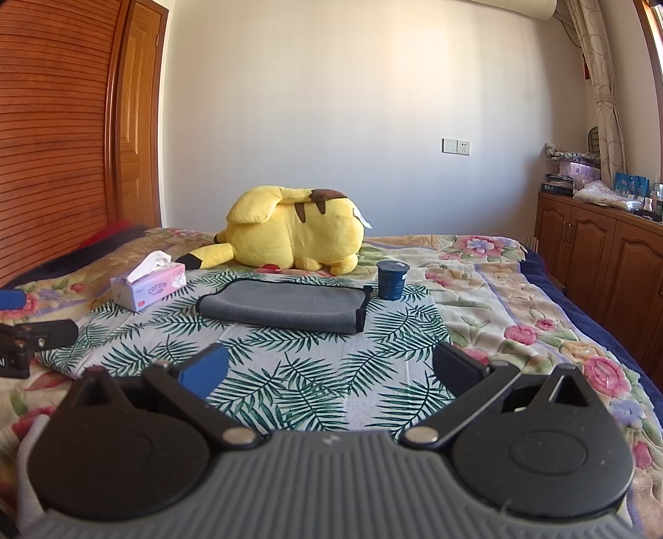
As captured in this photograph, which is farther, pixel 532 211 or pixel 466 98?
pixel 532 211

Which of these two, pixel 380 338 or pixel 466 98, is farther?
pixel 466 98

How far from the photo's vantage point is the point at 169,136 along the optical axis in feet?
5.82

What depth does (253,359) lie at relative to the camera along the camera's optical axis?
0.41m

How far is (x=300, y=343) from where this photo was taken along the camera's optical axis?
1.488ft

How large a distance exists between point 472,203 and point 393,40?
3.556 ft

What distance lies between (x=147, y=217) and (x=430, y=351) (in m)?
1.97

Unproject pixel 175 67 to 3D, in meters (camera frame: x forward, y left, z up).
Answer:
(1.600, 1.072, 1.391)

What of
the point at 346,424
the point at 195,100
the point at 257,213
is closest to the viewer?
the point at 346,424

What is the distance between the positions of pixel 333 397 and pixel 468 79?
185.3cm

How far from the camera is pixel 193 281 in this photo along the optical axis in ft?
2.15

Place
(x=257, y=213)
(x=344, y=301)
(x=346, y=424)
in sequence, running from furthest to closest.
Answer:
(x=257, y=213), (x=344, y=301), (x=346, y=424)

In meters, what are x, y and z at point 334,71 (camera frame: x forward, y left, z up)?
(1.534, -0.014, 1.149)

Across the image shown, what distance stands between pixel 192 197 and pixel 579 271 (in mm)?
2322

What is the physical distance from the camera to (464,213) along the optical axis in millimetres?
1703

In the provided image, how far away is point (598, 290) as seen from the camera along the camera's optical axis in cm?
98.7

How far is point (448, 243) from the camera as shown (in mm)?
1022

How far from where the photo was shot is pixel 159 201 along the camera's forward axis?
187.1 cm

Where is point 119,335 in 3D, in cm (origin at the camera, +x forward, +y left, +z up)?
(41.2, 34.5, -10.7)

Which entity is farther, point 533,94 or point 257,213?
point 533,94

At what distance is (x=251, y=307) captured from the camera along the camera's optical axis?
1.718ft

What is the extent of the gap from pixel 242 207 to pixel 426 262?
1.801ft

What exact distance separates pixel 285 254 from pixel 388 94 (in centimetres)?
128.6
